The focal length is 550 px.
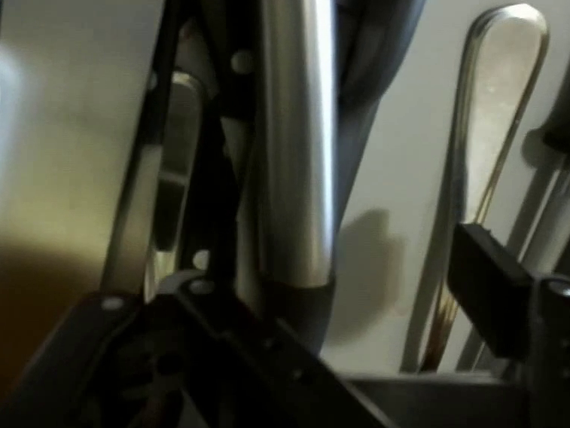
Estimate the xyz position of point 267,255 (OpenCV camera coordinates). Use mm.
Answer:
(-6, 12, 169)

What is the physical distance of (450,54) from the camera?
18.9cm

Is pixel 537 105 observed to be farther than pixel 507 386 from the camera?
Yes

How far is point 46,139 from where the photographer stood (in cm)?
14.3

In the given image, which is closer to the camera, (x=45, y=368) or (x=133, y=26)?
(x=45, y=368)

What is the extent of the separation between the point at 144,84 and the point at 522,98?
0.424 feet

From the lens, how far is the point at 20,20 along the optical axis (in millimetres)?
130

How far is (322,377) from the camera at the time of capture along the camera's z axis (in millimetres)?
89

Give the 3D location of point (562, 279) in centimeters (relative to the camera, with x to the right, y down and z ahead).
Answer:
(6.3, 1.5, 13.1)

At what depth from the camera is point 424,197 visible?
20.9 centimetres

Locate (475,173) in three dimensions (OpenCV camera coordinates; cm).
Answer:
(6.7, -1.5, 20.3)

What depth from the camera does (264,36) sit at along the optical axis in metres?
0.141

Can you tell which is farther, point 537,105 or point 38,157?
point 537,105

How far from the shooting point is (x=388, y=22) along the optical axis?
0.161 m

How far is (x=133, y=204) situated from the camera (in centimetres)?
16.2

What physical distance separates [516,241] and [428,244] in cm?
3.5

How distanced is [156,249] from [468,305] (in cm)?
9.4

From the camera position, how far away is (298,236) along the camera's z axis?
163 millimetres

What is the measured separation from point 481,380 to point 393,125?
0.112 metres

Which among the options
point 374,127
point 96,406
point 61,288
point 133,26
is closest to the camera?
point 96,406

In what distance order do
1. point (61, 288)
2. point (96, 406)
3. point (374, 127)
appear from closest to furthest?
1. point (96, 406)
2. point (61, 288)
3. point (374, 127)

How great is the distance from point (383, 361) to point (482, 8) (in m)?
0.141

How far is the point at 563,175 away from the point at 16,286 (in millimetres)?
191
